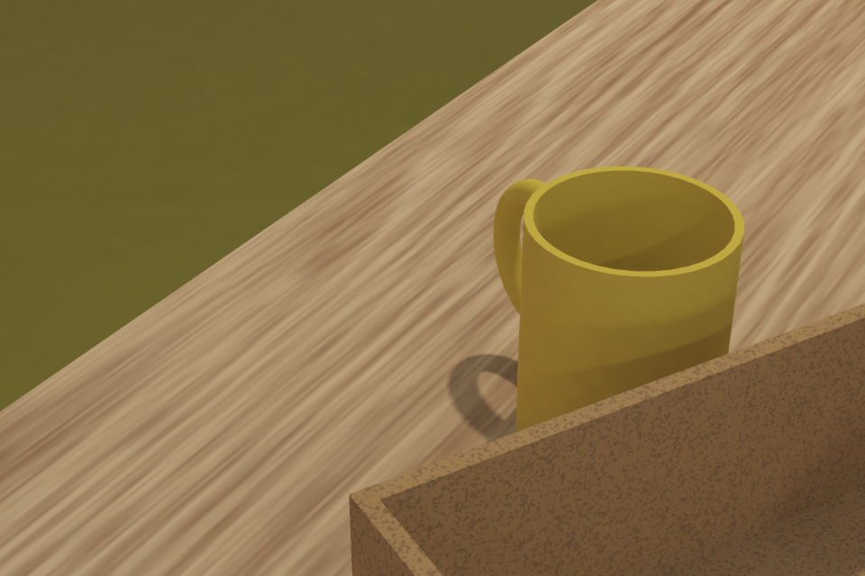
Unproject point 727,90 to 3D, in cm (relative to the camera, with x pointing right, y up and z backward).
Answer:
(14.9, 10.0, -75.5)

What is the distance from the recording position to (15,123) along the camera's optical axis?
215.5 centimetres

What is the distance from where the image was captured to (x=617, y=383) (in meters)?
0.47

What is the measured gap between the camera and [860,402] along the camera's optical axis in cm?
46.9

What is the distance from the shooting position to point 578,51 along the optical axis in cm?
79.5

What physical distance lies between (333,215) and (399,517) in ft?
0.92

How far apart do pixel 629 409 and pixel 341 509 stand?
0.392 feet

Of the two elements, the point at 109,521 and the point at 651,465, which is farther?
the point at 109,521

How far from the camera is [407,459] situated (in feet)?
1.67

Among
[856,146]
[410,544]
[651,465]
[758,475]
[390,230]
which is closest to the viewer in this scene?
[410,544]

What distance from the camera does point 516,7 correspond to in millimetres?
2519

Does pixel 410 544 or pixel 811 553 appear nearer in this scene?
pixel 410 544

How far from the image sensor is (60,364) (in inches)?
65.28

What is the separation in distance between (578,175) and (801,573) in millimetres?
148

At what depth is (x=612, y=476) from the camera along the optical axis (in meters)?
0.42

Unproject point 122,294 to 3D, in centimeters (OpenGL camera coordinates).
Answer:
(-36.8, -0.8, -177.6)

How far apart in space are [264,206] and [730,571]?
153.8 centimetres
